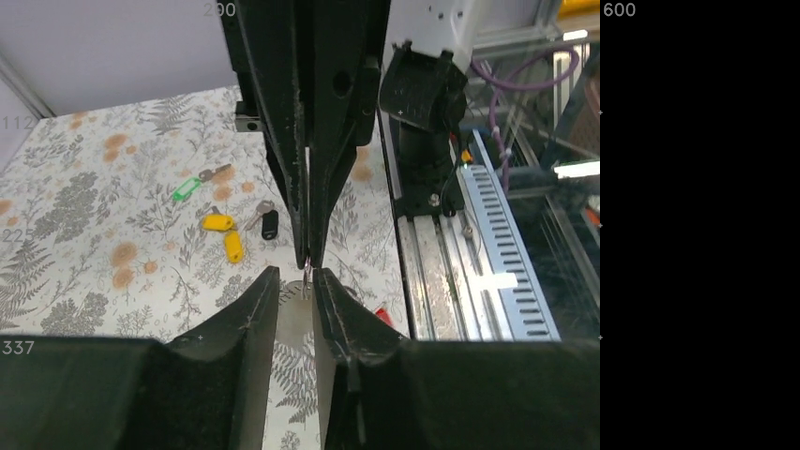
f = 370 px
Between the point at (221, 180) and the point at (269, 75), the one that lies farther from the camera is the point at (221, 180).
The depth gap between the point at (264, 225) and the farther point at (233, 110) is 18cm.
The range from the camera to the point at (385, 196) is 48cm.
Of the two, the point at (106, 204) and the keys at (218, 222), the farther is the point at (106, 204).
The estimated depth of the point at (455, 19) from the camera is 36cm.
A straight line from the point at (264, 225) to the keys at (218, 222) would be 7cm long.
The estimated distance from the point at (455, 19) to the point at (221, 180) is 36cm.
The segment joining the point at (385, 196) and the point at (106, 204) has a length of 43cm.
